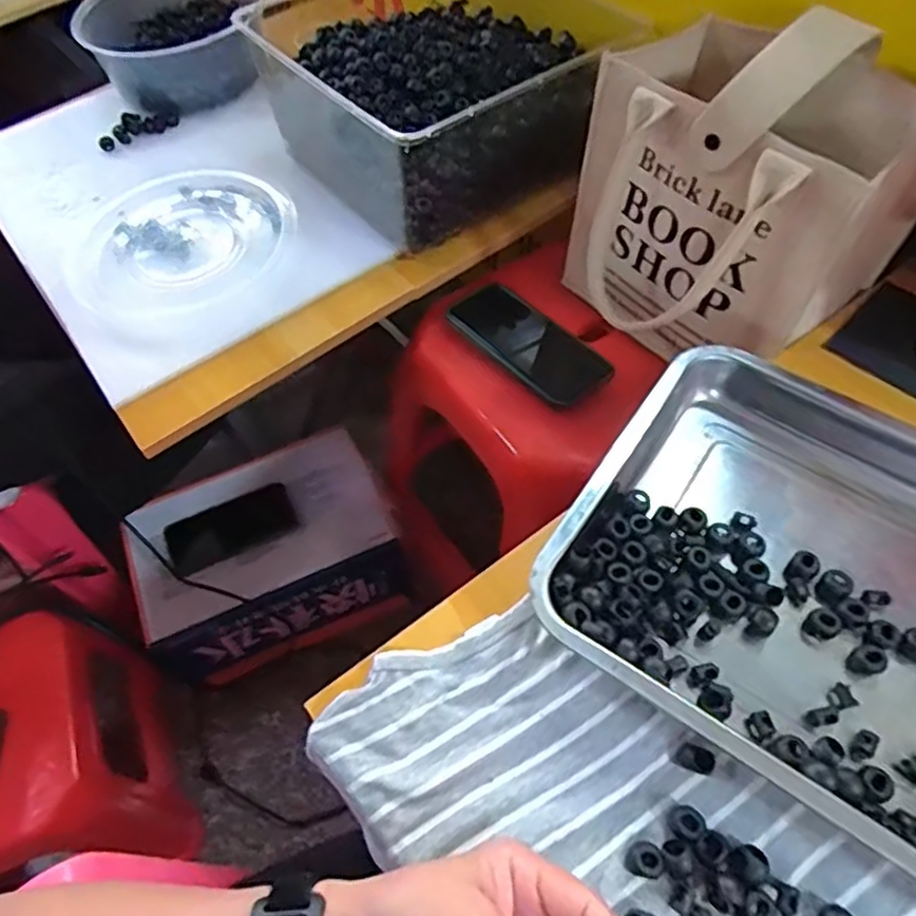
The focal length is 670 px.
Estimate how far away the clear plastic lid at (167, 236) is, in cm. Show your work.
Edge pixels: (67, 271), (297, 214)
Real size ≈ 25.2 cm
Size in the image = √((297 - 67)² + (271 - 214)²) = 237 px
Distance from the camera = focal length · real size / size in the image = 670 · 25.2 / 237 = 71.2 cm
